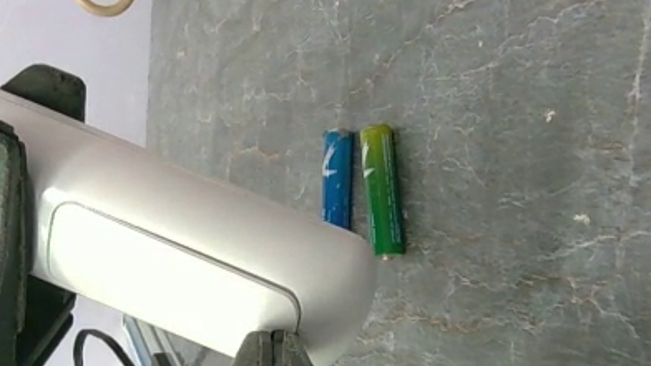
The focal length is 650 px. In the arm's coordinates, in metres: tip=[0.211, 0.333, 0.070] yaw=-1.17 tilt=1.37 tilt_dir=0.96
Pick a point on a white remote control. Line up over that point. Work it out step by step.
White remote control: at (170, 245)
Going straight down, the gripper lands at: (350, 345)
Gap right in the image ≈ 0.001 m
Gap up in the image ≈ 0.022 m
Image right, in the arm's axes = (cos(yaw), sin(yaw)) = (cos(-1.17), sin(-1.17)) = (0.390, -0.921)
Image up, in the arm's axes = (-sin(yaw), cos(yaw)) = (0.921, 0.390)
Move = gap right * image right + gap up * image up = 0.001 * (0.390, -0.921) + 0.022 * (0.921, 0.390) = (0.021, 0.008) m
Target = tip + move = (0.211, 0.333) + (0.021, 0.008) = (0.232, 0.341) m
Length of the move = sqrt(0.021^2 + 0.008^2) = 0.022 m
Lined up to begin with (within 0.02 m)? 0.022 >= 0.02, so no
